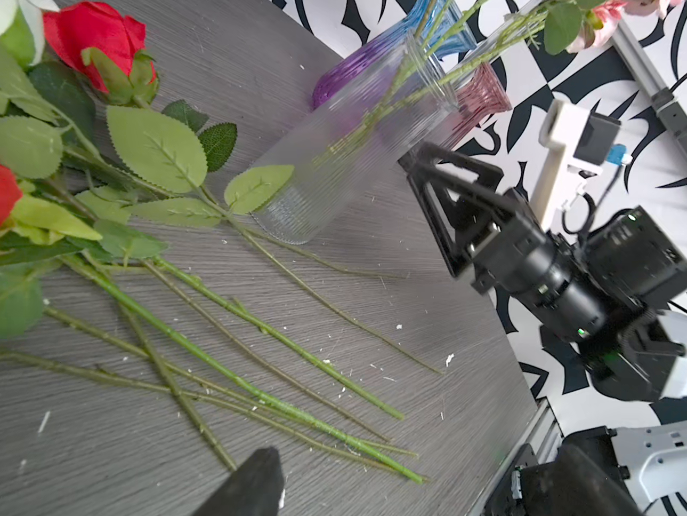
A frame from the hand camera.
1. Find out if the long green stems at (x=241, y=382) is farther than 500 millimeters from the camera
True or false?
false
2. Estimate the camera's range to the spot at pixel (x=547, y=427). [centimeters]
64.3
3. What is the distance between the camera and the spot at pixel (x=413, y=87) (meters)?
0.285
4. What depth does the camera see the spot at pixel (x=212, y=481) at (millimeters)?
238
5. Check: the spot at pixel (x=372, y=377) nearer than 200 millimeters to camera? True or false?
false
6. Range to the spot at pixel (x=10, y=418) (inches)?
7.8
